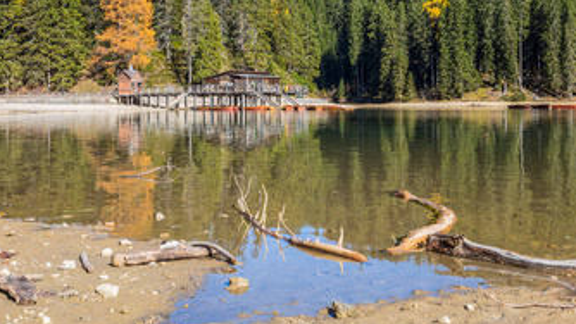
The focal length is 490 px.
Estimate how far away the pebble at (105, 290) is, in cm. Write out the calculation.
Opposite edges: (95, 289), (118, 292)
True size ~ 35.0 cm
Apparent size = sqrt((118 - 95)**2 + (292 - 289)**2) = 23 px
Depth = focal length * true size / apparent size = 490 * 35.0 / 23 = 745.7 cm
